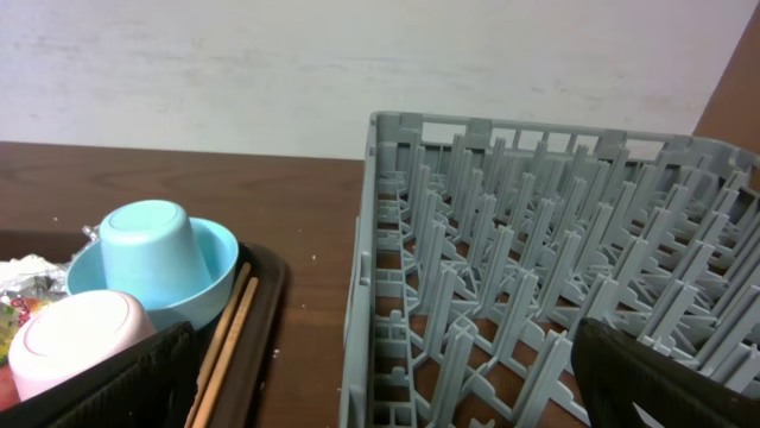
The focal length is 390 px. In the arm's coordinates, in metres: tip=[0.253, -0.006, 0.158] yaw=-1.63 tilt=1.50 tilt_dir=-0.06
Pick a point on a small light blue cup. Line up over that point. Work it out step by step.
Small light blue cup: pixel (168, 265)
Going straight down, the gripper lands: below the image
Gap right in the image ≈ -0.141 m
Gap up in the image ≈ 0.147 m
Image right, in the arm's axes = (cos(yaw), sin(yaw)) = (cos(-1.63), sin(-1.63)) = (-0.059, -0.998)
Image up, in the arm's axes = (-sin(yaw), cos(yaw)) = (0.998, -0.059)
Move = gap right × image right + gap up × image up = -0.141 × (-0.059, -0.998) + 0.147 × (0.998, -0.059) = (0.155, 0.132) m
Goal = tip + move = (0.253, -0.006) + (0.155, 0.132) = (0.408, 0.126) m
Length of the move = √(0.155² + 0.132²) = 0.204 m
Already lined up (within 0.02 m)? 0.204 ≥ 0.02, so no
